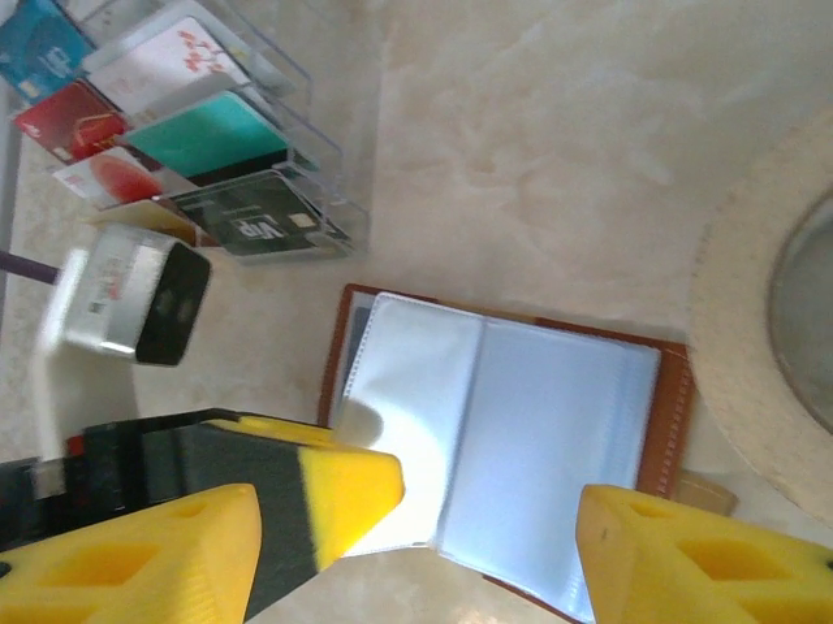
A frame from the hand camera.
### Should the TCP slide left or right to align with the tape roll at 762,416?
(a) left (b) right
(b) right

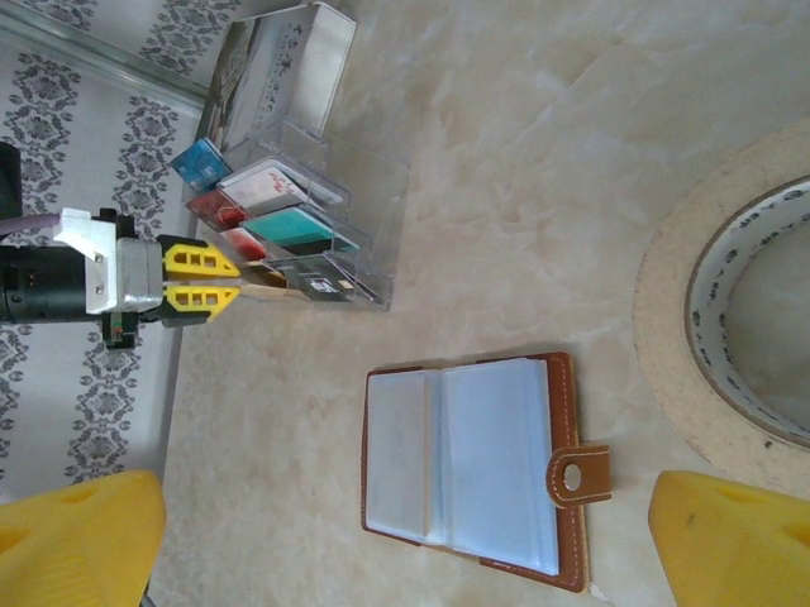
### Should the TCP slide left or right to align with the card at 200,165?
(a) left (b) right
(a) left

